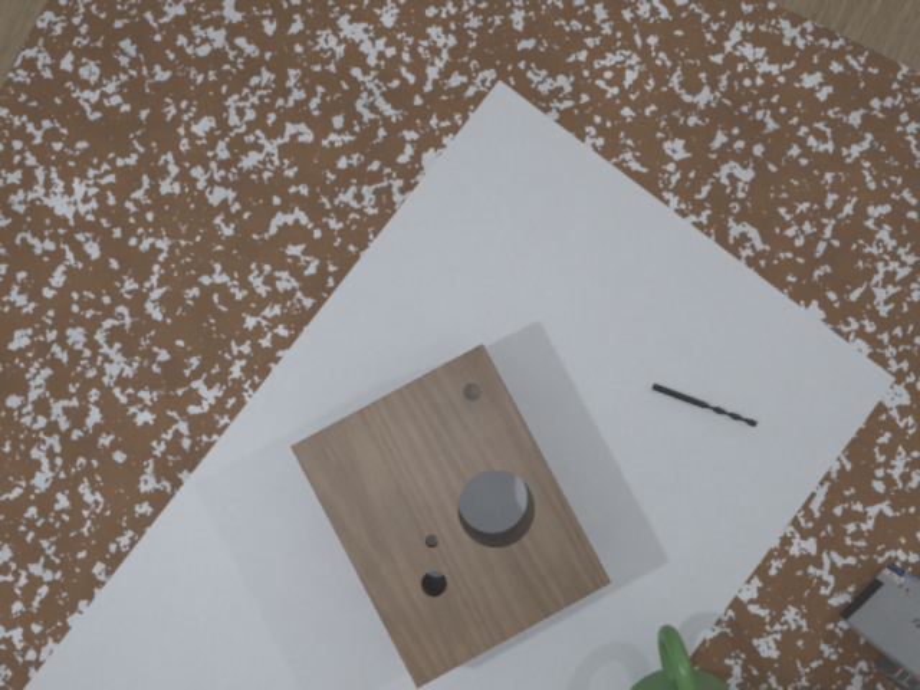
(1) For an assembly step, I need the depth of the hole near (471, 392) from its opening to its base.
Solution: Around 0.9 cm
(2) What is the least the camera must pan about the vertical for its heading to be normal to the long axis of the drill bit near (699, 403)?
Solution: Around 20°
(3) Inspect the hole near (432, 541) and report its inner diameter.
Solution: Around 0.8 cm
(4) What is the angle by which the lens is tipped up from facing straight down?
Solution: Around 3°
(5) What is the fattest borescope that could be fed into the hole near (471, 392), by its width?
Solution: Around 1.0 cm
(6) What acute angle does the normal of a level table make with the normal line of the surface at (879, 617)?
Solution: Around 64°
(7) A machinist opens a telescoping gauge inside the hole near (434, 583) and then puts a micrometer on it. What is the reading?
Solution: Around 1.5 cm
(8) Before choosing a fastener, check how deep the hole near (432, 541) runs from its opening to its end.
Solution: Around 0.9 cm
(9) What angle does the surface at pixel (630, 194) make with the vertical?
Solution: Around 90°
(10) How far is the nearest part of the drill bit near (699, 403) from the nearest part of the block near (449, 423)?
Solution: Around 8.4 cm
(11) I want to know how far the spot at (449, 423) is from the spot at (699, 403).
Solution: Around 16.8 cm
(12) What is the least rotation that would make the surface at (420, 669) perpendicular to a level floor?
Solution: Around 90°
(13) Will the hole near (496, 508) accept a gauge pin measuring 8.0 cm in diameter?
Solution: No
